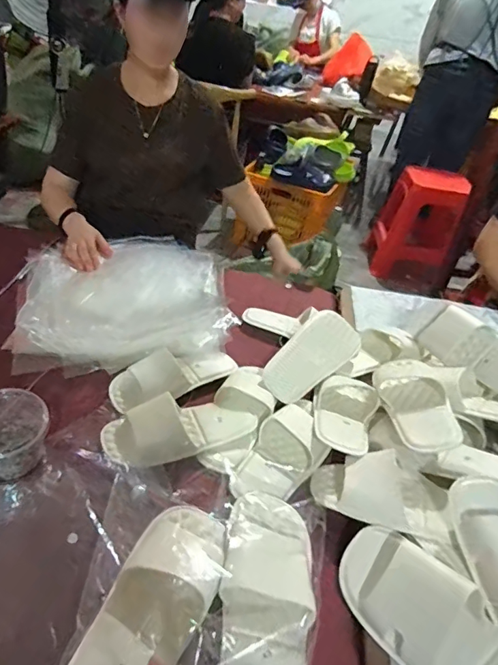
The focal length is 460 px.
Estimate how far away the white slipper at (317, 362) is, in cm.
81.7
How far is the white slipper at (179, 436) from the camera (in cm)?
70.2
